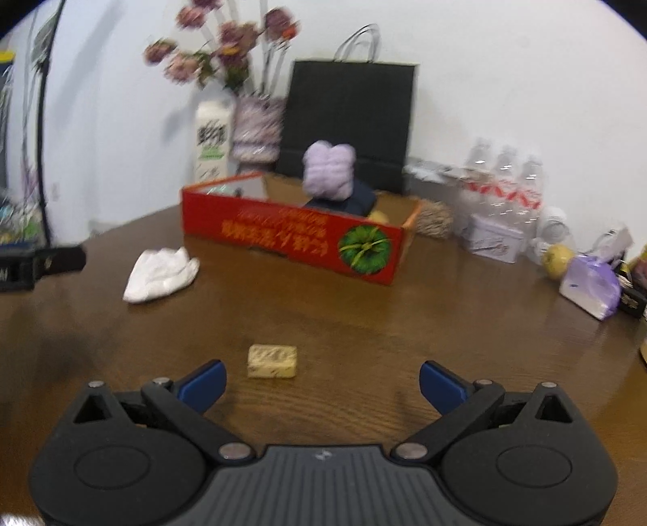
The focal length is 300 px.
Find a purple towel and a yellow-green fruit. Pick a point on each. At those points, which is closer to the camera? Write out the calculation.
Purple towel: pixel (326, 163), depth ≈ 33.0 cm
Yellow-green fruit: pixel (556, 258), depth ≈ 41.8 cm
Depths: 33.0 < 41.8
Closer to the camera: purple towel
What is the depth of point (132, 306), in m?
0.24
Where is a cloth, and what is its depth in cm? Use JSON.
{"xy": [160, 272], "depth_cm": 27.8}
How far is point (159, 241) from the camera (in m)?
0.39
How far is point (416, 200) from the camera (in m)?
0.49
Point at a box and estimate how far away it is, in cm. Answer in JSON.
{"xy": [488, 238], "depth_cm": 48.4}
